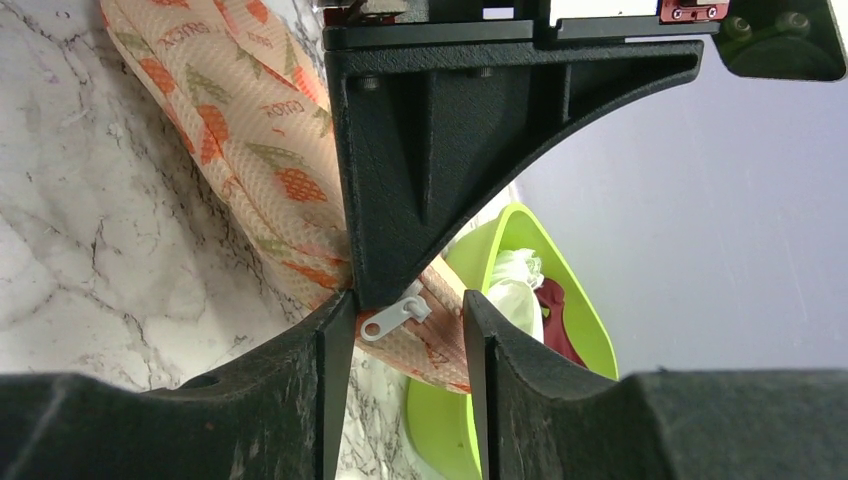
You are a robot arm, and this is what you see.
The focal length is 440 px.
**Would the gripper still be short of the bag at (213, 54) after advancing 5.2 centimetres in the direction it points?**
yes

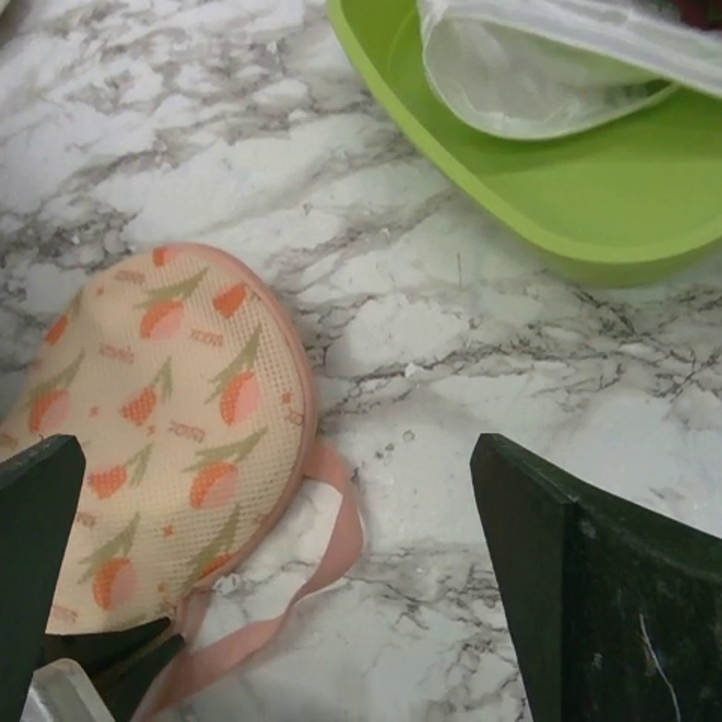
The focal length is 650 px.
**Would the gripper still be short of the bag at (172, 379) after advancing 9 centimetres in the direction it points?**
yes

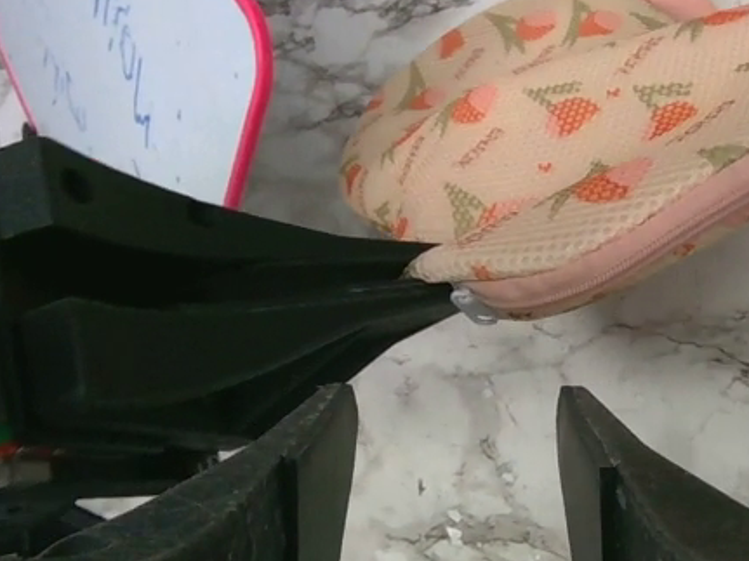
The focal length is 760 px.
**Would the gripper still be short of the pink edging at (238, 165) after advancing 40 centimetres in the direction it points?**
no

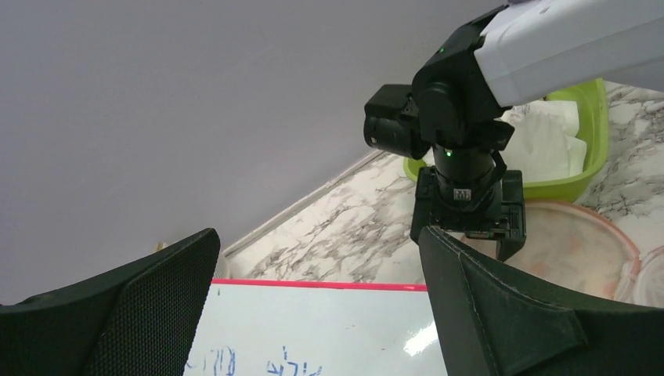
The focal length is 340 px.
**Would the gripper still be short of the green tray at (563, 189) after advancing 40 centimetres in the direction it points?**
no

